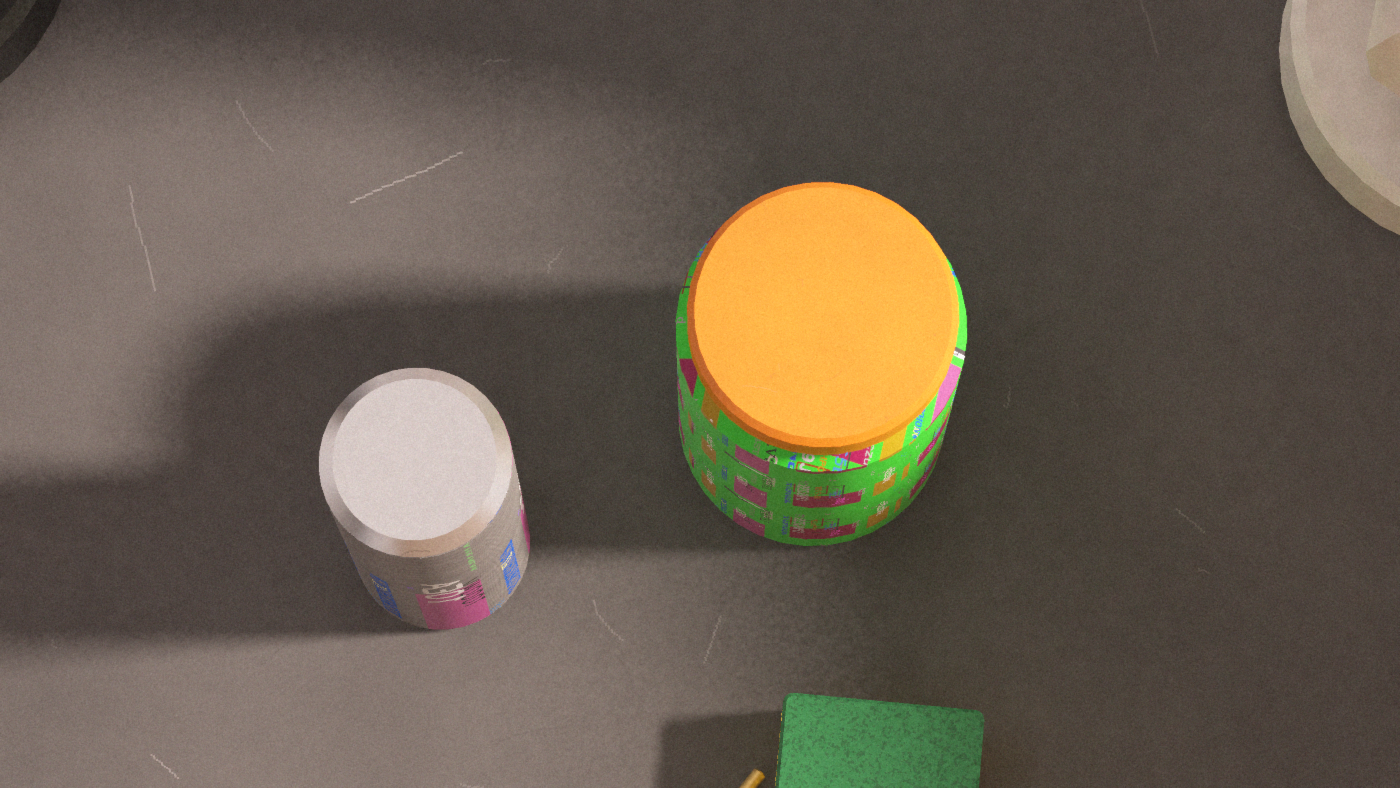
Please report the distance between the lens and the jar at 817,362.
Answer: Roughly 1.22 metres.
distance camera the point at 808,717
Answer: Roughly 1.30 metres.
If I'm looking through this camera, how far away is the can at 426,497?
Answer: Roughly 1.22 metres.
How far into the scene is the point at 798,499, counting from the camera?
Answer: Roughly 1.27 metres.
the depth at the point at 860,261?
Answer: Roughly 1.22 metres.
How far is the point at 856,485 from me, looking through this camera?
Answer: Roughly 1.26 metres.
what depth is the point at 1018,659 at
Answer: Roughly 1.34 metres.
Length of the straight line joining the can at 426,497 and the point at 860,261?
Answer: Roughly 0.13 metres.
